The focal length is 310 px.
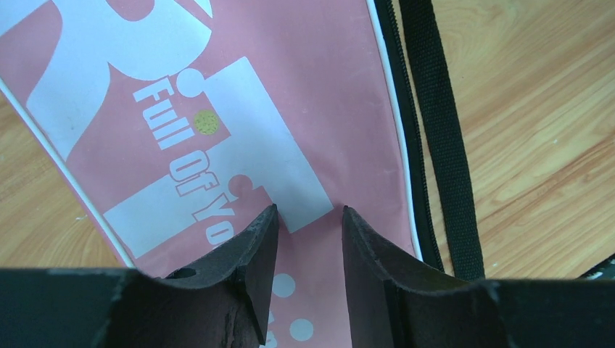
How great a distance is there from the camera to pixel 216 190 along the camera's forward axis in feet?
0.525

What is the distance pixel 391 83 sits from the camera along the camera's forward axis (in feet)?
0.540

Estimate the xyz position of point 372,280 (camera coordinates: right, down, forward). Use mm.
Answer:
(14, 25, 76)

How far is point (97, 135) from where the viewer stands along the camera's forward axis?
15.2cm

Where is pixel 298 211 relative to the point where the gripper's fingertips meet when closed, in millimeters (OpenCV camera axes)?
(-6, 1, 17)

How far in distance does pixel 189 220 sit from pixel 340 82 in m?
0.105

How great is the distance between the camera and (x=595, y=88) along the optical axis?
18.7 centimetres

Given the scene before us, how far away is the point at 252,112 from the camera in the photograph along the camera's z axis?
0.513 ft

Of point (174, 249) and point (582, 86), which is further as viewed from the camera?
point (582, 86)

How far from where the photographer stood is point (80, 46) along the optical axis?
0.482 feet

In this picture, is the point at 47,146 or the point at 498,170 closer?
the point at 47,146

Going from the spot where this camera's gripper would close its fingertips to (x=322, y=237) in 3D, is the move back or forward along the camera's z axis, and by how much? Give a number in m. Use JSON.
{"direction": "forward", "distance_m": 0.021}

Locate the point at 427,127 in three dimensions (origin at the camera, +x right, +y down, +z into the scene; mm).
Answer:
(65, -29, 179)

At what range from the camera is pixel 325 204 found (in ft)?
0.546

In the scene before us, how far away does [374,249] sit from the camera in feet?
0.307

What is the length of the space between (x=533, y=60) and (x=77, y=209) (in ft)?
0.894

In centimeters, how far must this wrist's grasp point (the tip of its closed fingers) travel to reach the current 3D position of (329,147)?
3.6

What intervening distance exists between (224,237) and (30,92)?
115 millimetres

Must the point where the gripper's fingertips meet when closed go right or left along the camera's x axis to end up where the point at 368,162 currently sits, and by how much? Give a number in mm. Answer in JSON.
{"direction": "right", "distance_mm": 31}

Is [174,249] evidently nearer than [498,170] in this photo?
Yes

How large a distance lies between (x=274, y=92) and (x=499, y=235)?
159 millimetres

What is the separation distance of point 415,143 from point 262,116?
8.6cm

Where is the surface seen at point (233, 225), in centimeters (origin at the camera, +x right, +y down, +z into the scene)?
(-4.1, 2.5, 16.3)

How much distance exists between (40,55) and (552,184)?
28.6cm

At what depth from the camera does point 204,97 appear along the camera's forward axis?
0.506ft
